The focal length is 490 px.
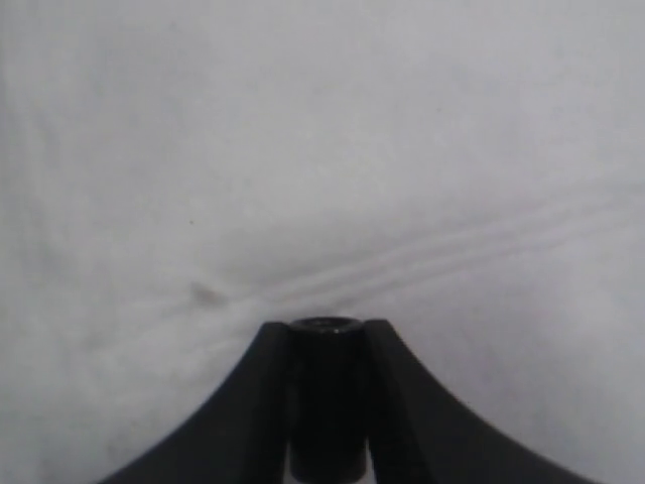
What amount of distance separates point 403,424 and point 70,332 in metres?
0.10

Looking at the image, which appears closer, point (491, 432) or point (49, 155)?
point (491, 432)

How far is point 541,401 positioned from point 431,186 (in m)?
0.06

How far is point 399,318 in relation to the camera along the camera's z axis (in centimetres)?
13.1

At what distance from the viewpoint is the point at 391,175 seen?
0.14m

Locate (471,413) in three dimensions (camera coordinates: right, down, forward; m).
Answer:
(0.023, 0.030, 0.078)

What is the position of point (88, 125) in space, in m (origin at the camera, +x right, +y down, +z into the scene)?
(-0.063, -0.026, 0.134)

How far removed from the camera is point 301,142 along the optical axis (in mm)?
135

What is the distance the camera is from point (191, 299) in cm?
13.1

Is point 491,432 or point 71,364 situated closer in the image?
point 491,432

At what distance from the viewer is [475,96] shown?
0.14 meters

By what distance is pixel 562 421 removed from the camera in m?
0.13

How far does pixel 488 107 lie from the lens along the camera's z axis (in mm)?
137

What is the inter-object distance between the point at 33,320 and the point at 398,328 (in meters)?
0.10

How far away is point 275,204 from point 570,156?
81 millimetres

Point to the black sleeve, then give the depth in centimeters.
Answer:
[325, 398], 10.8 centimeters

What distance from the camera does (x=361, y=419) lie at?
11.1 cm
